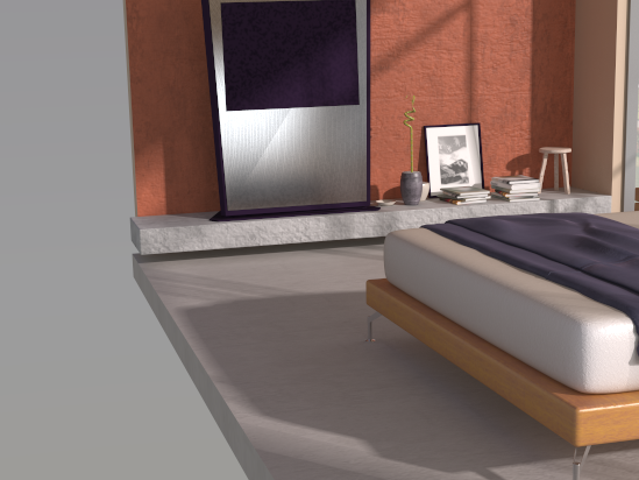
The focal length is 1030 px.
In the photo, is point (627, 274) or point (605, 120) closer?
point (627, 274)

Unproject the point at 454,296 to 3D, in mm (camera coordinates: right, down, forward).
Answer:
(534, 225, 4148)

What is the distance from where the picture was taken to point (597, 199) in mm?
7875

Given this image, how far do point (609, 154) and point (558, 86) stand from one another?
74 centimetres

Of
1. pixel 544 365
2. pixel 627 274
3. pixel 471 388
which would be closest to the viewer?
pixel 544 365

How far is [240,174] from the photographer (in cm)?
717

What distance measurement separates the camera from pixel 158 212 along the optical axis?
7526 millimetres

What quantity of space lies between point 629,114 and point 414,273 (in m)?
3.90

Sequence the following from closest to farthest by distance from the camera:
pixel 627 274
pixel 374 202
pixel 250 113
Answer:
1. pixel 627 274
2. pixel 250 113
3. pixel 374 202

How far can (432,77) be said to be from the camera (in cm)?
796

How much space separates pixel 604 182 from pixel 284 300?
3.18 metres

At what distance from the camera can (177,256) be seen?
7.36 metres

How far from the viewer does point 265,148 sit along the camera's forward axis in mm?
7204

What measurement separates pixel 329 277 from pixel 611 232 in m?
2.48

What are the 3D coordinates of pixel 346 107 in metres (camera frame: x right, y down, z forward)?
(0.19, -0.93, 7.34)

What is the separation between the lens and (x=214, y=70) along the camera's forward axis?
706cm

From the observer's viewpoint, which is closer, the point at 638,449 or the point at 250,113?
the point at 638,449

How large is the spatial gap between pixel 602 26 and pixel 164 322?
4.10 meters

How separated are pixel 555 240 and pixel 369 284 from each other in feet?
3.26

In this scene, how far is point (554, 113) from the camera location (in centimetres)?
830

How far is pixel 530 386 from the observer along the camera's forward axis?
351 cm

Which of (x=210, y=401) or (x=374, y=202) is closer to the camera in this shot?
(x=210, y=401)

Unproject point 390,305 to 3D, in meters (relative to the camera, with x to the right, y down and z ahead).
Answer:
(0.32, 0.30, 4.76)
